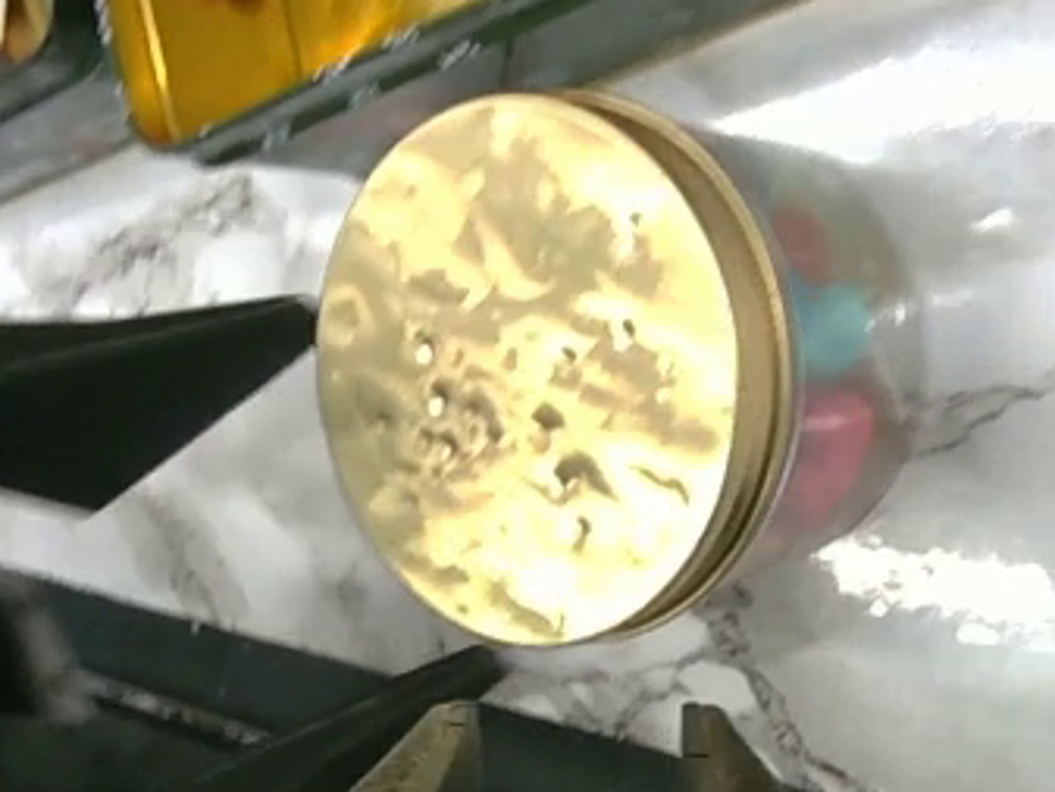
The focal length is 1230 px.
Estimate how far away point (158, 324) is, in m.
0.245
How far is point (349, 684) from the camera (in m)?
0.316
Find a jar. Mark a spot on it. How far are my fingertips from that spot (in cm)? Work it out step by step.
Where the fingertips would meet: pixel (577, 739), depth ~ 14.9 cm
Jar: pixel (608, 327), depth ~ 17.2 cm
Ahead = object depth - fingertip depth = 17.2 - 14.9 = 2.3 cm
Right of the fingertips ~ 0.3 cm
Down from the fingertips ~ -5.4 cm
Straight-line distance = sqrt(ahead**2 + right**2 + down**2) = sqrt(2.3**2 + 0.3**2 + (-5.4)**2) = 5.9 cm
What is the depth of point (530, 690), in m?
0.280
